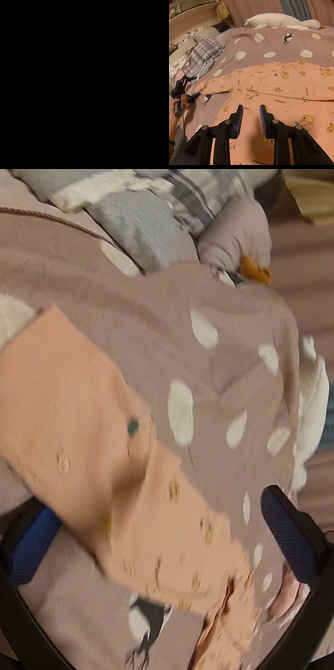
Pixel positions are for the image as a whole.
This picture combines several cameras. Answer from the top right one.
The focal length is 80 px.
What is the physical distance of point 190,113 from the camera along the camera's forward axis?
0.274 m

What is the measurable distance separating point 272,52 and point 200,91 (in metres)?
0.470

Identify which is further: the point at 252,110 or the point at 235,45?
the point at 235,45

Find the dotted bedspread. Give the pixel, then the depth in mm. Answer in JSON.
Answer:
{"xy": [265, 44], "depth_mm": 459}

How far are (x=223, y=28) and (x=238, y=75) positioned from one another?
1202mm

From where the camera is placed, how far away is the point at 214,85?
368 mm

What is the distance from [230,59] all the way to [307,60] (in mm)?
444

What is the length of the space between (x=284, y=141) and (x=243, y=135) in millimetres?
137

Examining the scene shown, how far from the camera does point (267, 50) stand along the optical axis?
17.29 inches

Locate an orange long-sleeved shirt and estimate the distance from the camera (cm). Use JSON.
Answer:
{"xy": [290, 89], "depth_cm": 19.9}

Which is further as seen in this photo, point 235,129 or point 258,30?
point 258,30

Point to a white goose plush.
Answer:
(278,21)

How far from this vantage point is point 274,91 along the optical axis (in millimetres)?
213

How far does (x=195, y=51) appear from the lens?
0.648 m

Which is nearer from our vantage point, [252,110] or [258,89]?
[252,110]

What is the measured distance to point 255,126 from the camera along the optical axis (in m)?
0.162

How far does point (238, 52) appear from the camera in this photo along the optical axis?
500 millimetres

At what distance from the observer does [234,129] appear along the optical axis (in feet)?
0.210

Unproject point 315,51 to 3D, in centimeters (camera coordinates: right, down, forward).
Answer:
(31.6, -16.1, 27.4)

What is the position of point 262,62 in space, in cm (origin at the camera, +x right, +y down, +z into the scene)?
(5.2, -9.8, 37.1)
